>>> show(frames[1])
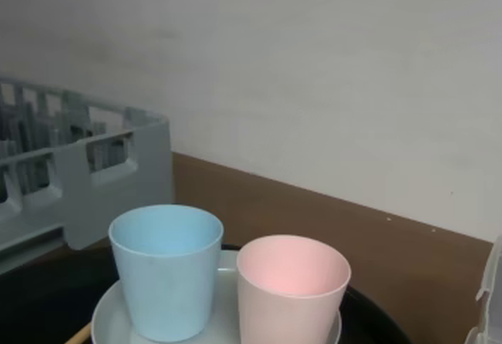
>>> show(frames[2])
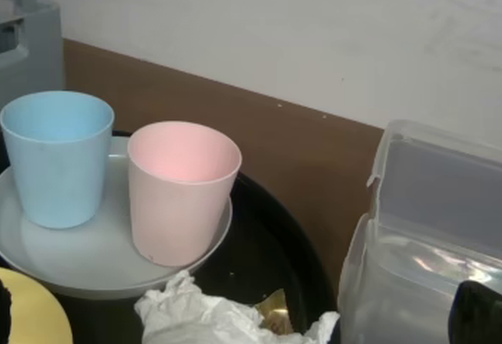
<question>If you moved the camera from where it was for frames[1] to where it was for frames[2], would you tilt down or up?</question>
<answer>down</answer>
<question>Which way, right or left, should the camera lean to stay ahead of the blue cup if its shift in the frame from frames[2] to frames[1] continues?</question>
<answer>right</answer>
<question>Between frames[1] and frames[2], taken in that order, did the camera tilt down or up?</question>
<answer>down</answer>
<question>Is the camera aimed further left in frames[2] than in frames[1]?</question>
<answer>no</answer>
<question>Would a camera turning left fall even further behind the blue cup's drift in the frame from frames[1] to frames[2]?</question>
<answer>no</answer>
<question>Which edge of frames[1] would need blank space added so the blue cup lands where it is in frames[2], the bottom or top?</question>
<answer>bottom</answer>
